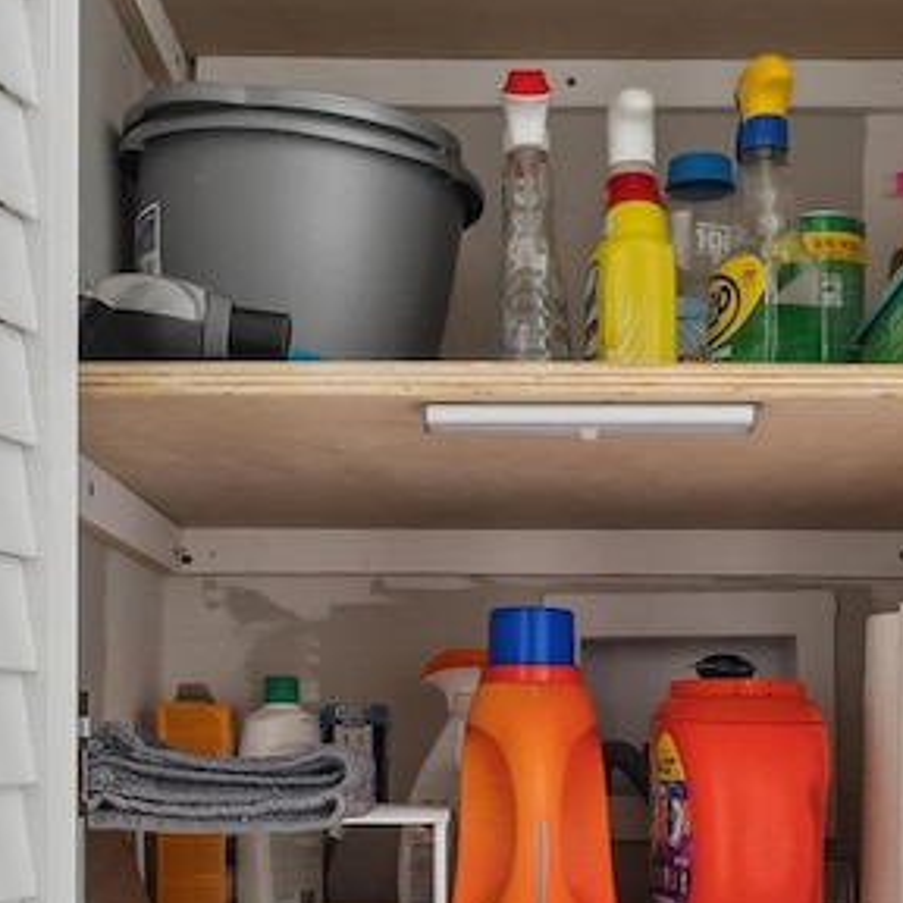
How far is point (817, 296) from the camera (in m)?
1.490
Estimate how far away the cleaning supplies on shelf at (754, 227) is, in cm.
142.3
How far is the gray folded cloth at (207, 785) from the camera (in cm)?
126.3
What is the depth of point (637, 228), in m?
1.305
